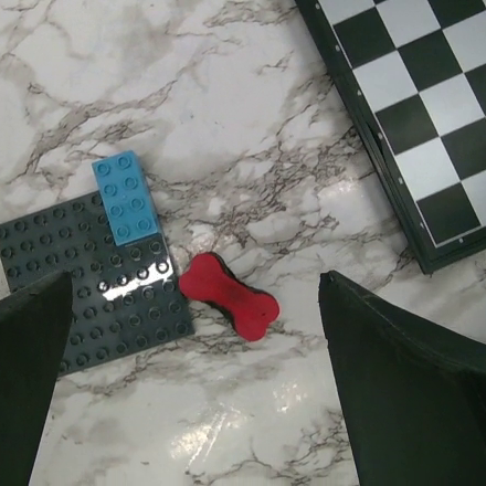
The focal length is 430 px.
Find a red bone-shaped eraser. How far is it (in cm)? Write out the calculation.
Position in the image: (209, 282)
Edges: (189, 266), (267, 324)
Size in the image = sqrt((267 - 189)^2 + (324 - 266)^2) = 97 px
Actual size: about 7.1 cm
Distance = focal length * actual size / size in the image = 430 * 7.1 / 97 = 31.5 cm
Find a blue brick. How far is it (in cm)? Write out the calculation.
Position in the image: (118, 173)
Edges: (113, 156), (139, 237)
Size in the image = sqrt((139 - 113)^2 + (237 - 156)^2) = 85 px
Actual size: about 6.2 cm
Distance = focal length * actual size / size in the image = 430 * 6.2 / 85 = 31.4 cm
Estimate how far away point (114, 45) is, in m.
0.350
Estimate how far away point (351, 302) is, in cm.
11.6
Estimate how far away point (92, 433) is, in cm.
33.5
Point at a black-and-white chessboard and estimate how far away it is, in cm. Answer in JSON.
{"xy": [443, 46], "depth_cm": 31.4}
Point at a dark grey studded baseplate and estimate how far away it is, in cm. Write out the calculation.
Position in the image: (130, 308)
Edges: (67, 202), (118, 356)
Size in the image = sqrt((118 - 67)^2 + (356 - 202)^2) = 162 px
Actual size: about 12.4 cm
Distance = focal length * actual size / size in the image = 430 * 12.4 / 162 = 32.9 cm
